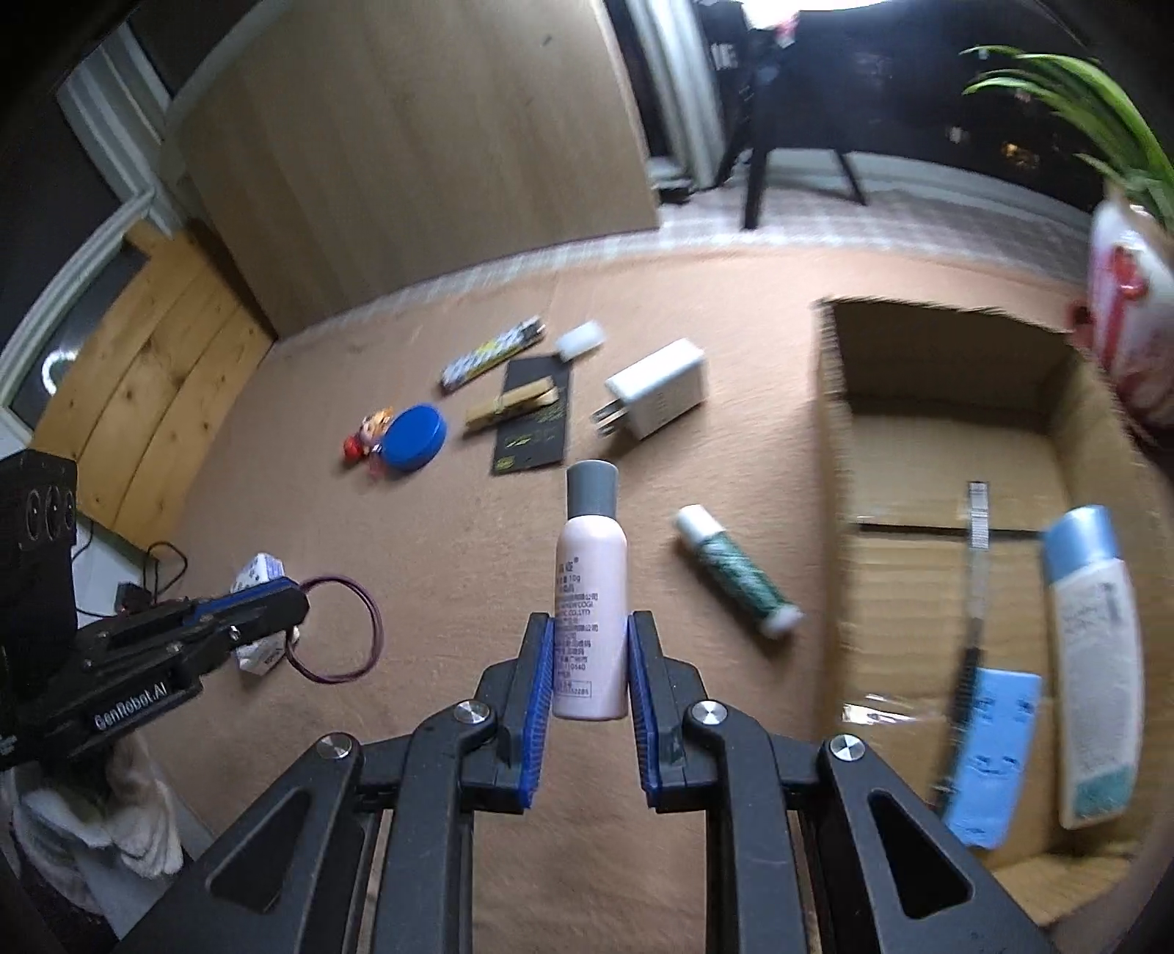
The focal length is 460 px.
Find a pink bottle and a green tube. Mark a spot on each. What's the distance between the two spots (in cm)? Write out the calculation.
Pink bottle: at (591, 610), depth: about 11.0 cm
Green tube: at (737, 572), depth: about 18.3 cm
Gap across the image: about 6.2 cm
Depth gap = 18.3 - 11.0 = 7.3 cm
Total distance = sqrt(gap across the image^2 + depth gap^2) = sqrt(6.2^2 + 7.3^2) = 9.6 cm
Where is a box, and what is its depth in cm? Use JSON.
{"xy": [954, 411], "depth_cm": 18.6}
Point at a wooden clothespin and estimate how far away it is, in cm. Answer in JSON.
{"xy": [514, 403], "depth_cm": 27.3}
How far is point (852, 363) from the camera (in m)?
0.195
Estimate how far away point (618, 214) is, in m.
0.351
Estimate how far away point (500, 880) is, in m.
0.156
